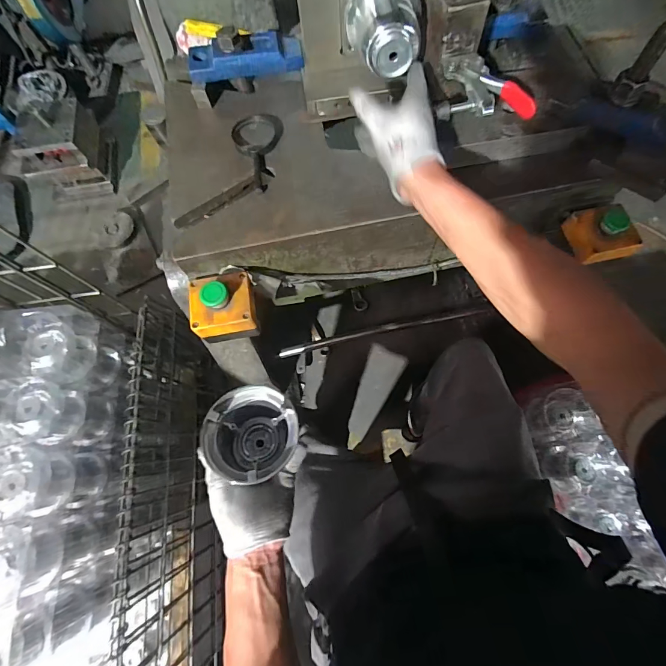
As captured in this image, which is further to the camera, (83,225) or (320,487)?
(83,225)

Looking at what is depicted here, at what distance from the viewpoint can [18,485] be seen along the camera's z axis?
0.565 meters

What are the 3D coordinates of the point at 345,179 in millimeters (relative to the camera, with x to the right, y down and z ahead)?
(17, -197, 452)

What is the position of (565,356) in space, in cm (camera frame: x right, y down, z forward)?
(21.2, 2.1, 31.7)

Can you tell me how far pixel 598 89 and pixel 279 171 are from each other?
412 mm

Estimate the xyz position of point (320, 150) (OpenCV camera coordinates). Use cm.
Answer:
(-1.6, -24.8, 47.9)

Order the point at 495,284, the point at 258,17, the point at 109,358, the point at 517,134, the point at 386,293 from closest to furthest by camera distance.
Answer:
the point at 495,284, the point at 517,134, the point at 258,17, the point at 109,358, the point at 386,293

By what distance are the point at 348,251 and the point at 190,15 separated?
436 millimetres

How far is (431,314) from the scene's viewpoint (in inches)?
45.41

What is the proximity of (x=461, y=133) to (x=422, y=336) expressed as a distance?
697mm

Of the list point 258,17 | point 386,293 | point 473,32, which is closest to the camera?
point 473,32

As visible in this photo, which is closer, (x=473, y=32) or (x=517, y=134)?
(x=473, y=32)

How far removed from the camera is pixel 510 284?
331 mm

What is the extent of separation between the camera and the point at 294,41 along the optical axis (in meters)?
0.497

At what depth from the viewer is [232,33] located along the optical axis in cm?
46.8

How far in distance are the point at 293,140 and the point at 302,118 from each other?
0.123 feet

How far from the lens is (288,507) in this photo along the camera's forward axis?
422mm

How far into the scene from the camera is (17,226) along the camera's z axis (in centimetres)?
137.8

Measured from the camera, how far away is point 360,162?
1.488ft

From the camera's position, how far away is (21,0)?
43.31 inches

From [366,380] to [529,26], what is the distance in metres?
0.915

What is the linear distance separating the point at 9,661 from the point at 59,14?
1687mm

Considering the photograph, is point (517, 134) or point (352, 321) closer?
point (517, 134)
